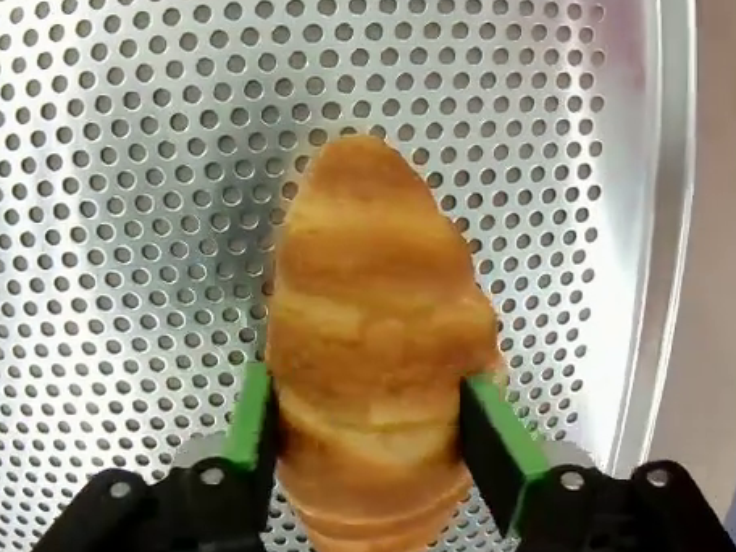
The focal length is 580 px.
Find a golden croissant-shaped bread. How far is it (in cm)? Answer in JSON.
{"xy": [381, 317], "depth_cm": 12.4}
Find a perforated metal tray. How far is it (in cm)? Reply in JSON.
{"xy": [108, 60], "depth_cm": 13.9}
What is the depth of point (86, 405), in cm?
16.4
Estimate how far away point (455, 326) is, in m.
0.130
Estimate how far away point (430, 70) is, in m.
0.156
